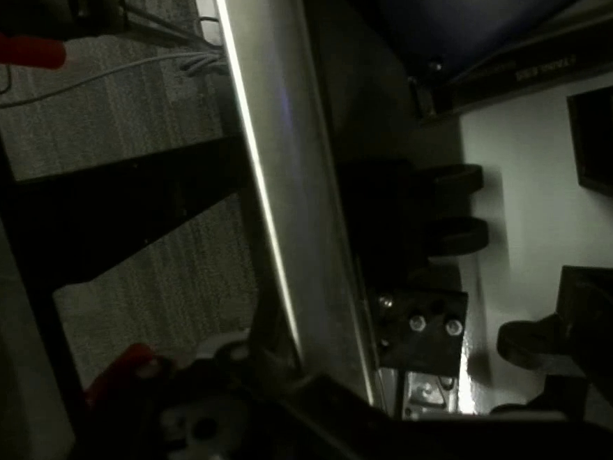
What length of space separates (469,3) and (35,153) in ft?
3.778

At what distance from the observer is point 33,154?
109.3 cm

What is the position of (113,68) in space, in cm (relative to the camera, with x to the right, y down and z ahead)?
(-37.8, -31.8, 102.6)

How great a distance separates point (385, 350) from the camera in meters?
0.177

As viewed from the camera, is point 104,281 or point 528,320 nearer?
point 528,320

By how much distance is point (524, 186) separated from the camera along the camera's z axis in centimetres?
17.6

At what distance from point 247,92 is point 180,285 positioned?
104.8 cm

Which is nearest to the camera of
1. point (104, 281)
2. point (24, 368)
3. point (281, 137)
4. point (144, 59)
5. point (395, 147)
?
point (281, 137)

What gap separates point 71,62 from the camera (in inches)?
40.71

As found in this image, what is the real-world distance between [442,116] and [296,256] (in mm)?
84

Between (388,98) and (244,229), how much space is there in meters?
0.903

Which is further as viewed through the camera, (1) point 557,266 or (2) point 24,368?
(2) point 24,368

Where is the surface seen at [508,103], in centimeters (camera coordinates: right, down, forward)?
(6.8, -4.3, 16.9)

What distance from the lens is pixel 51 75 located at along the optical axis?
104.7cm

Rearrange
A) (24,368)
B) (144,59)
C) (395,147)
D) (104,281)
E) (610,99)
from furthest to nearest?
(104,281) > (144,59) > (24,368) > (395,147) > (610,99)

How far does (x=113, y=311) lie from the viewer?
45.73 inches

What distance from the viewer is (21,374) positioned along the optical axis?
22.1cm

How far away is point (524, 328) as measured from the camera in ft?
0.560

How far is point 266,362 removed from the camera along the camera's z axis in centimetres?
11.2

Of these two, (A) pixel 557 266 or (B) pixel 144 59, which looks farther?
(B) pixel 144 59

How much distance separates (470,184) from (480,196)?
1.3 cm

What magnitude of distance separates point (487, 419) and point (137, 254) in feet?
3.584

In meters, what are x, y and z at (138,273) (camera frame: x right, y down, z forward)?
(-0.362, 0.094, 1.125)
